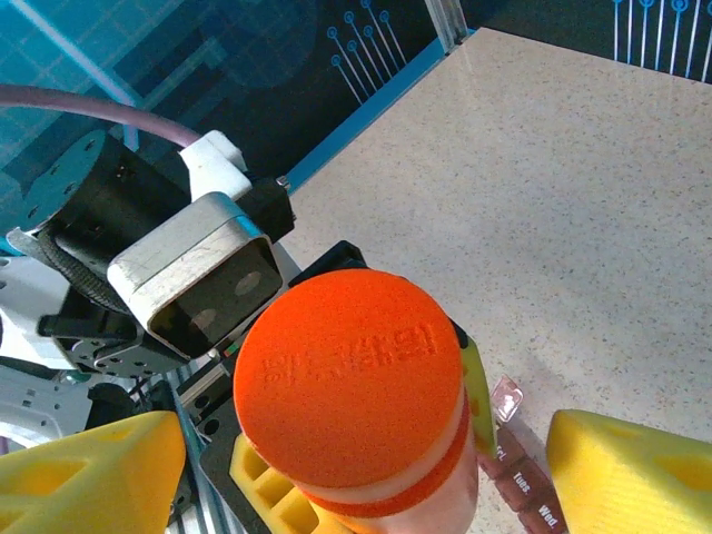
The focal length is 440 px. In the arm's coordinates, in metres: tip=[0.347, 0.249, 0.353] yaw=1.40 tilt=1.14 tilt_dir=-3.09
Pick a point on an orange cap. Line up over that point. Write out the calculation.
Orange cap: pixel (349, 367)
Going straight down, the gripper lands at: (364, 433)
Gap right in the image: about 0.006 m, ignoring height (the point only appears left of the landing spot because of the viewpoint)
Gap up in the image: about 0.006 m
Image right, in the arm's axes = (cos(yaw), sin(yaw)) = (cos(1.40), sin(1.40)) = (0.170, 0.985)
Image up, in the arm's axes = (-sin(yaw), cos(yaw)) = (-0.985, 0.170)
Move = gap right * image right + gap up * image up = 0.006 * (0.170, 0.985) + 0.006 * (-0.985, 0.170) = (-0.005, 0.007) m
New position = tip + move = (0.347, 0.249) + (-0.005, 0.007) = (0.342, 0.256) m
Length of the move = sqrt((-0.005)^2 + 0.007^2) = 0.009 m
Lined up already (within 0.02 m)? 0.009 < 0.02, so yes
